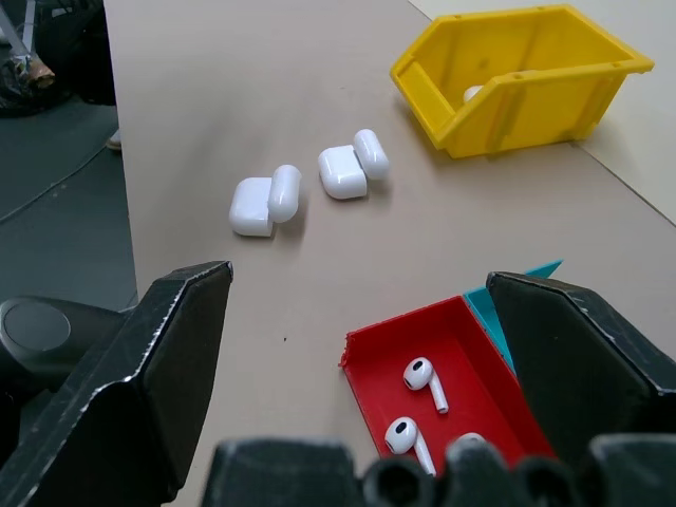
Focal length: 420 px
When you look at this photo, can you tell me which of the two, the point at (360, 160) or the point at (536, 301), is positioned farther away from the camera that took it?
the point at (360, 160)
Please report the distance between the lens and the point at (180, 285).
73 mm
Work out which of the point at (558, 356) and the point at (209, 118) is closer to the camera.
the point at (558, 356)
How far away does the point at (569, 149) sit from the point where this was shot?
373 mm
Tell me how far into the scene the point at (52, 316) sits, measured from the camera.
396 mm
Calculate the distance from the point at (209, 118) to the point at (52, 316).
242 mm
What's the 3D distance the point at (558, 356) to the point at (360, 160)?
268 mm
